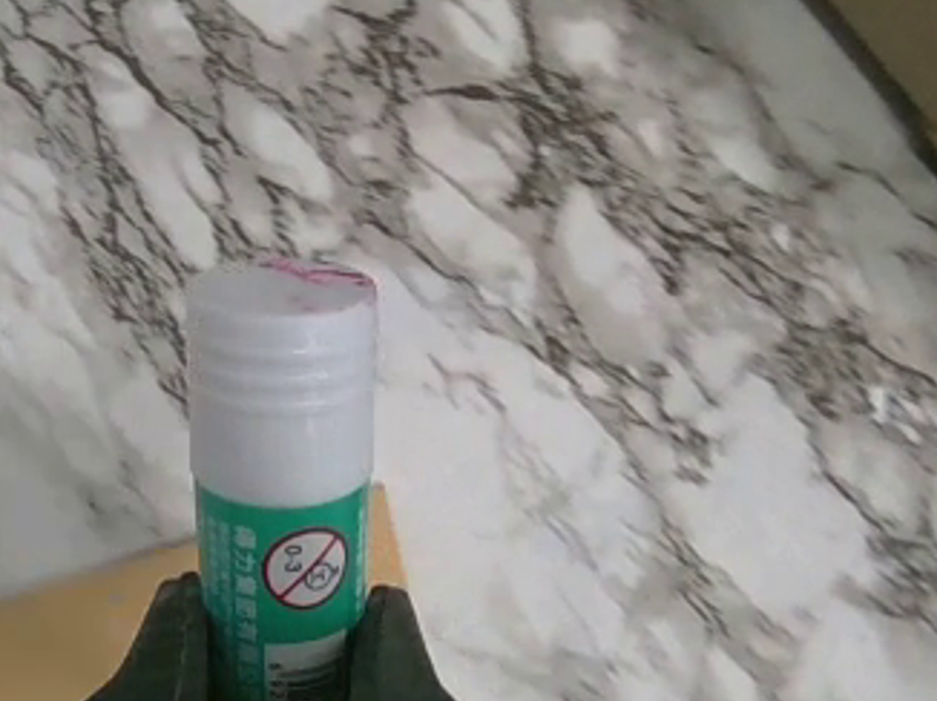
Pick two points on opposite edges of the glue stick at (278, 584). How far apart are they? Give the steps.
Actual span ~ 1.8 cm
Opposite edges: (202, 584), (366, 584)
Span in pixels = 366 - 202 = 164 px
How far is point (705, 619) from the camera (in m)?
0.251
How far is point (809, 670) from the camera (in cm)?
26.5
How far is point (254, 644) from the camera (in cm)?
12.1
